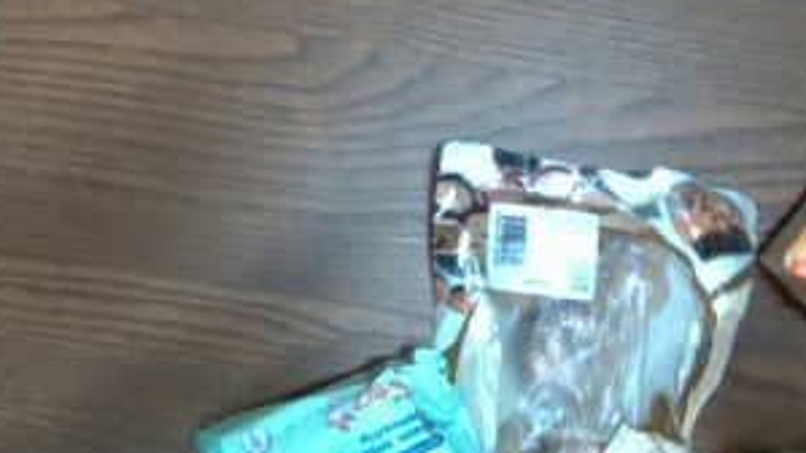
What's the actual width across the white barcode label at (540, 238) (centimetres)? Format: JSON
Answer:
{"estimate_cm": 5.0}
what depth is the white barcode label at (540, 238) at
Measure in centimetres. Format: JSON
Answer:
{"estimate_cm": 41.1}
